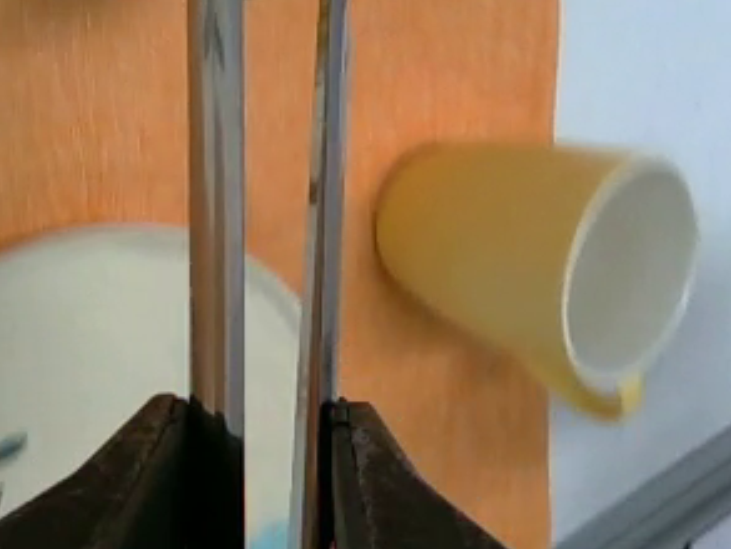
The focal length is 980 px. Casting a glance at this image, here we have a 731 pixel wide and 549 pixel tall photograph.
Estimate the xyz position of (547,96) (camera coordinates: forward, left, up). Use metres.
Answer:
(0.430, -0.078, 0.076)

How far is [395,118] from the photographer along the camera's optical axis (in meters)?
0.387

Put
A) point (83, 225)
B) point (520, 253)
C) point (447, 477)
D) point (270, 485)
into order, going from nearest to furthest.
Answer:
point (83, 225) → point (520, 253) → point (270, 485) → point (447, 477)

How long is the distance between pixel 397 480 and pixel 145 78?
231 millimetres

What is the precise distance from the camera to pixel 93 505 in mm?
98

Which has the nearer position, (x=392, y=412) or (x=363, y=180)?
(x=363, y=180)

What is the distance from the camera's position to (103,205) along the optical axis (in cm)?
31.1

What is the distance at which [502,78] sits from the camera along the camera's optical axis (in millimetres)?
413

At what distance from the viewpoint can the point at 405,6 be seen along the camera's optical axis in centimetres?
37.2

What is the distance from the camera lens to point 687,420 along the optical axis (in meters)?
0.635

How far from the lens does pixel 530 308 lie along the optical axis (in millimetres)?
333

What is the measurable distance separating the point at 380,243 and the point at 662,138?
0.692 feet

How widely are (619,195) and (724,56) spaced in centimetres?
22.6

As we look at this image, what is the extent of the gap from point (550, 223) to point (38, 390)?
6.87 inches

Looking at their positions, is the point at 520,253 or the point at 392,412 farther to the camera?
the point at 392,412

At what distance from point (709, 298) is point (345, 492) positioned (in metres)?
0.549

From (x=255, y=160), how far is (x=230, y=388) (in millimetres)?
219

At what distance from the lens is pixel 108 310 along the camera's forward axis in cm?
31.6

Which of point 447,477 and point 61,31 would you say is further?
point 447,477

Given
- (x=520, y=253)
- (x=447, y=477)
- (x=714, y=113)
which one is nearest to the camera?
(x=520, y=253)

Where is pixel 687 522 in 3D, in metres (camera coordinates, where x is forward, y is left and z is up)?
(0.681, -0.220, -0.171)

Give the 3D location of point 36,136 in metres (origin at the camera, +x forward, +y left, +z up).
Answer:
(0.289, 0.099, 0.041)

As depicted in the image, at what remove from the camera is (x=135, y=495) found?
0.334 ft
